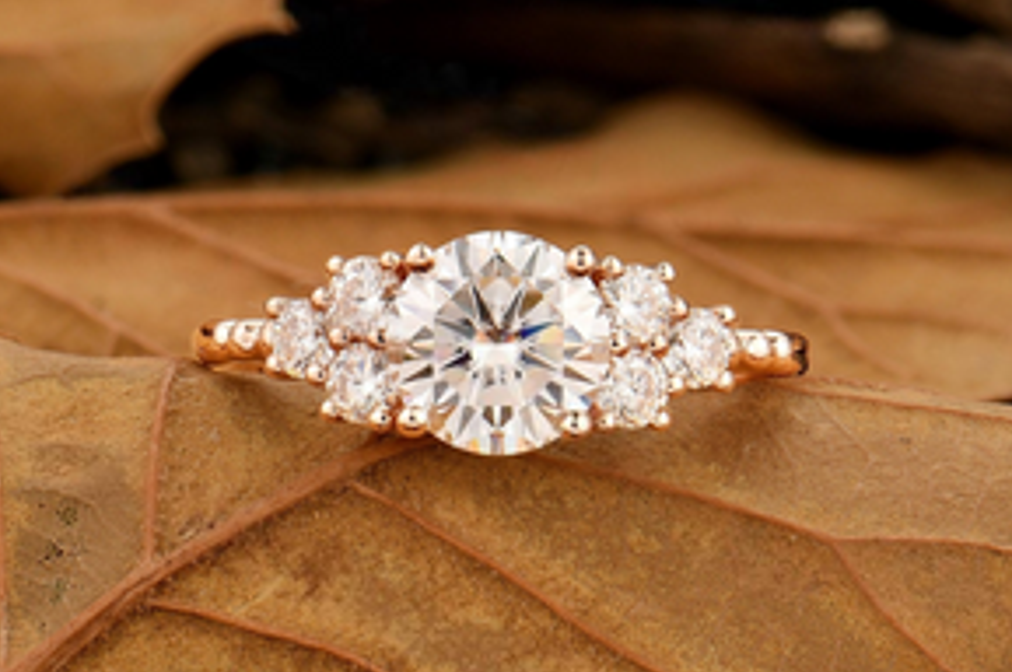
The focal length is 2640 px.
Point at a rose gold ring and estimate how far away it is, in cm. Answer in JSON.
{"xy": [502, 344], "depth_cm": 8.4}
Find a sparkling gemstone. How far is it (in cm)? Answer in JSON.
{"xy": [498, 344], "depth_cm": 8.4}
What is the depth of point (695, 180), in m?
0.102
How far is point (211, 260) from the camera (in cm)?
9.5
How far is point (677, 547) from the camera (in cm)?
8.0
